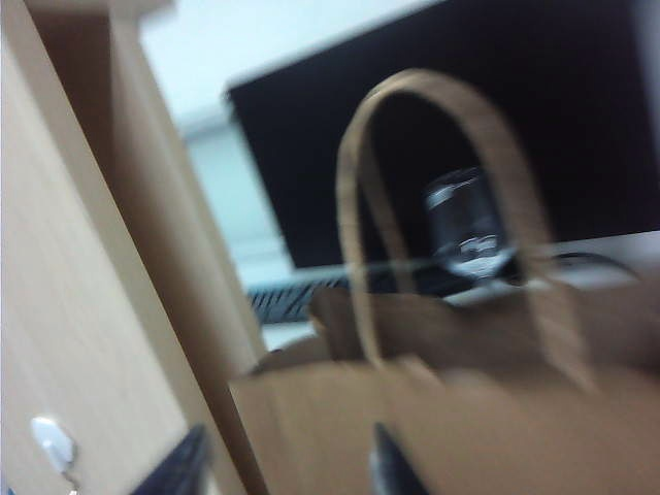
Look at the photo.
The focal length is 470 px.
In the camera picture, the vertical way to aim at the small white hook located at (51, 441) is down.
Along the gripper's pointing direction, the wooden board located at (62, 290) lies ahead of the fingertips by 11 cm.
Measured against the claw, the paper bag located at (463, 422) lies right.
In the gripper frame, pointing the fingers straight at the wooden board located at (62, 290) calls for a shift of 12 cm left and 5 cm down.
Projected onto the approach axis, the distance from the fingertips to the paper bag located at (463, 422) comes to 6 cm.
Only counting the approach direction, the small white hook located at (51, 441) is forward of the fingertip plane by 11 cm.
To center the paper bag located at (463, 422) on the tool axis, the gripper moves 6 cm right and 8 cm down.
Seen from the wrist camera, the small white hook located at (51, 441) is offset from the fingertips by 16 cm left.
